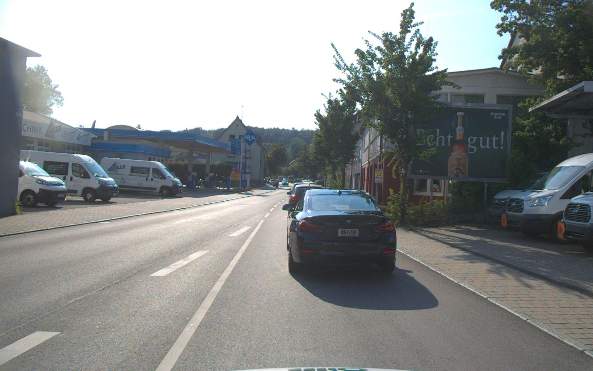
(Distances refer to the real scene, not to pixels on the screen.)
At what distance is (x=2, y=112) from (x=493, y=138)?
17333mm

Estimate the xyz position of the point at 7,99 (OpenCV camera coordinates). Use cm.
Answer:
(-997, -268, 1693)

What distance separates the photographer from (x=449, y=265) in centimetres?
924

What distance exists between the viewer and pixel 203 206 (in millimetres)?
29034

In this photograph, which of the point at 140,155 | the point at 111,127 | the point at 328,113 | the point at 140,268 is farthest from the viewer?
the point at 111,127

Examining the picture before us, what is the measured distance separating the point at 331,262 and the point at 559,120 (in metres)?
15.7

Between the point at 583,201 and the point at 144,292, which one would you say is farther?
the point at 583,201

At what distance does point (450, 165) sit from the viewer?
1911 cm

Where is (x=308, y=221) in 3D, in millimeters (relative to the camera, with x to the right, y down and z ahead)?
(105, 577, 7684)

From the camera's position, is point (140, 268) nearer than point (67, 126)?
Yes

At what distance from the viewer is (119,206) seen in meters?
24.7

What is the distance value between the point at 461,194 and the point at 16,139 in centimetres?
1660

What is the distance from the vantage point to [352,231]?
7525 millimetres

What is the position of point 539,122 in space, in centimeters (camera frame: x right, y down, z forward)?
(958, -228, 2005)

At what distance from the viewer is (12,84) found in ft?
56.0

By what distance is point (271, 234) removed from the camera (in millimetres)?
14581

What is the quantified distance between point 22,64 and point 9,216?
5.10 m

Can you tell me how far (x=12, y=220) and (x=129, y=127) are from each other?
35690 millimetres

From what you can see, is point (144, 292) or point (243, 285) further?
point (243, 285)

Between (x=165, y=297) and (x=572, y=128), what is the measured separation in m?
17.6

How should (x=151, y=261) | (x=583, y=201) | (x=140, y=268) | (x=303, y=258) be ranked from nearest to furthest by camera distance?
(x=303, y=258)
(x=140, y=268)
(x=151, y=261)
(x=583, y=201)

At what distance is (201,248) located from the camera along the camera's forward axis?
11319mm

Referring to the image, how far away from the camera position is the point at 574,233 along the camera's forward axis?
446 inches
